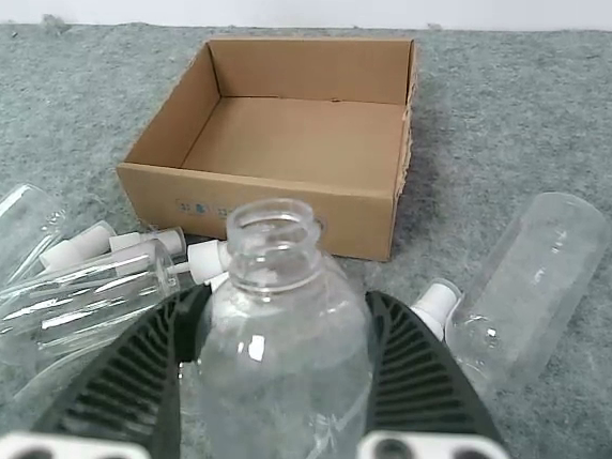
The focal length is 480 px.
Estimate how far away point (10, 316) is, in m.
0.273
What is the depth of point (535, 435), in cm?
19.8
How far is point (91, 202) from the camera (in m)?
0.332
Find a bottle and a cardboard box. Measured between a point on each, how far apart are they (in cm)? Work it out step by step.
Bottle: at (285, 338), depth ≈ 10.8 cm
Cardboard box: at (268, 117), depth ≈ 37.2 cm
Difference across the image ≈ 9.7 cm
Depth difference = 37.2 - 10.8 = 26.4 cm
Straight-line distance = √(difference across the image² + depth difference²) = √(9.7² + 26.4²) = 28.1 cm
